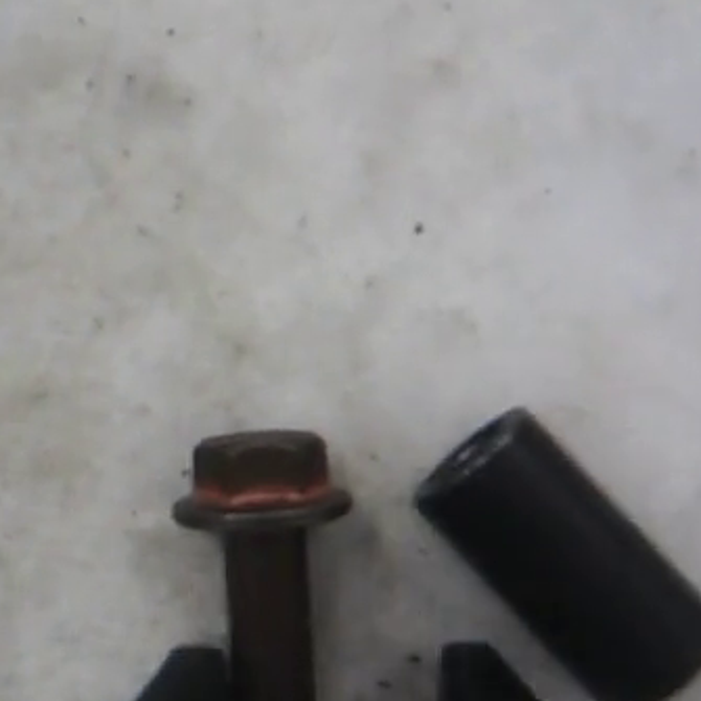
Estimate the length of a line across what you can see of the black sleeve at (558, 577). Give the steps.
Actual span: about 1.6 cm
Edges: (518, 616), (625, 516)
Span in pixels = sqrt((625 - 518)^2 + (616 - 516)^2) = 146 px
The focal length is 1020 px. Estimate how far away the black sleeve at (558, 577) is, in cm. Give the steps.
Distance = focal length * actual span / span in pixels = 1020 * 1.6 / 146 = 11.2 cm
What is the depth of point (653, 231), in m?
0.128
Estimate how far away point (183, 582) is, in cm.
12.5
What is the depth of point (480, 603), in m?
0.127
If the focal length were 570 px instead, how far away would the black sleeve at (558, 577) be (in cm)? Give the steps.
Distance = focal length * actual span / span in pixels = 570 * 1.6 / 146 = 6.2 cm
